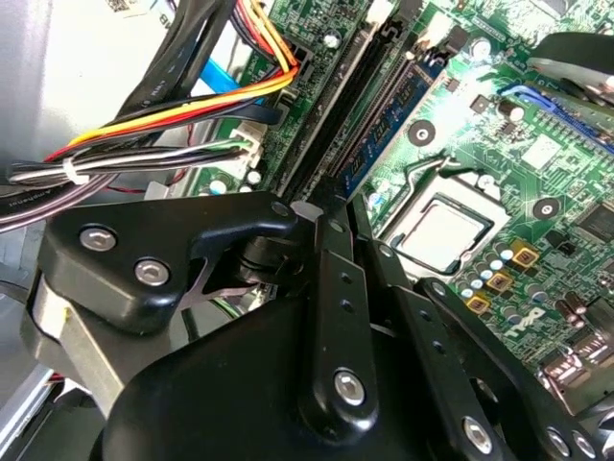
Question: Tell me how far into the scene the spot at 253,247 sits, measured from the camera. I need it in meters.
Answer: about 0.111 meters

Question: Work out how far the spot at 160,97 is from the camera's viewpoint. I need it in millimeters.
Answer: about 116 millimeters

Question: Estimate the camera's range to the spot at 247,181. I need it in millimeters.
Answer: about 174 millimeters

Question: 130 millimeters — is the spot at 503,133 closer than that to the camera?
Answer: no

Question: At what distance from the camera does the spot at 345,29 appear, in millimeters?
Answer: about 148 millimeters

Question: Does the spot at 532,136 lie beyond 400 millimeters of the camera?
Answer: no

